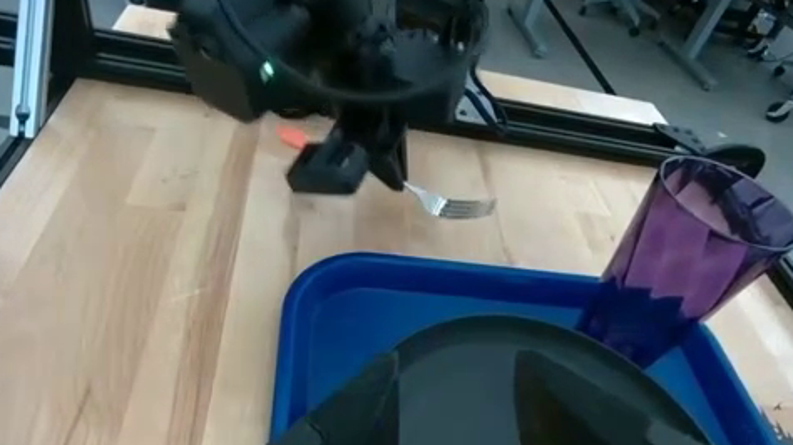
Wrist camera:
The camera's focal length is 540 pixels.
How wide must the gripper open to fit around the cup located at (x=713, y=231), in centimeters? 7.4 centimeters wide.
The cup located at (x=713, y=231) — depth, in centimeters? Maybe 30.2 centimeters.
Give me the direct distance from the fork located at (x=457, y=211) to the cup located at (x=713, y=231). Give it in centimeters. It's about 24.2 centimeters.
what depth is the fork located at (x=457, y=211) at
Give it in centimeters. About 50.7 centimeters.
